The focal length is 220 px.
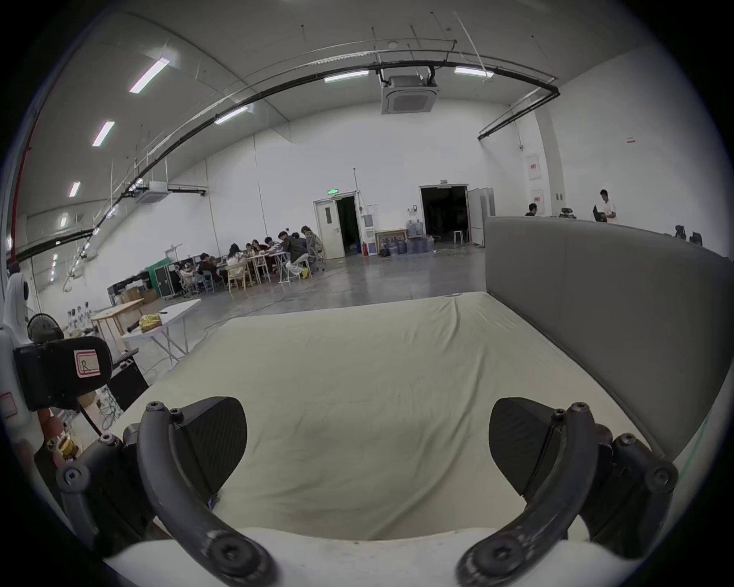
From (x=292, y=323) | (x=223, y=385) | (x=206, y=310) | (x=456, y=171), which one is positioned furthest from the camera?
(x=456, y=171)

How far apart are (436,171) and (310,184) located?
13.725 feet

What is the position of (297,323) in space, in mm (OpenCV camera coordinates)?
(-443, 188, 1336)

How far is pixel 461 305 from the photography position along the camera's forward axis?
1.228 metres

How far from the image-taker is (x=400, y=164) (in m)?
6.175

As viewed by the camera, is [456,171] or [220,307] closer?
[220,307]

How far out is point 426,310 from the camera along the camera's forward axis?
1250mm

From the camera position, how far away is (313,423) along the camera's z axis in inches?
22.70

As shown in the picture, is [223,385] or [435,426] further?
[223,385]

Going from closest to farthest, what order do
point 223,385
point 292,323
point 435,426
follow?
point 435,426 → point 223,385 → point 292,323

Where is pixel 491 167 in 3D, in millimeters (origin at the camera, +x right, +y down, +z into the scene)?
(4286, -4342, 5834)

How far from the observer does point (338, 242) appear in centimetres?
722.9

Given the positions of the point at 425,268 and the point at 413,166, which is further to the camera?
the point at 413,166

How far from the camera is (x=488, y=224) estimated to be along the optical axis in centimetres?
116.9

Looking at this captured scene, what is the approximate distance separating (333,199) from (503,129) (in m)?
6.732

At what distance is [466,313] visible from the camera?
111.1cm

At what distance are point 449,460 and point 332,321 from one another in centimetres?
101.8

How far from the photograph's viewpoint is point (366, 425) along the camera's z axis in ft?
1.813

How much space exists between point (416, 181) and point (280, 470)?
24.295 ft

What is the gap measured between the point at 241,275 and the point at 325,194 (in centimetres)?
377.3

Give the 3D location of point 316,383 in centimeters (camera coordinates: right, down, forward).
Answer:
(-19.1, 33.9, 76.1)

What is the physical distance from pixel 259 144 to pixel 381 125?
4401mm

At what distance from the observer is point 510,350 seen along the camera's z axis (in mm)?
733
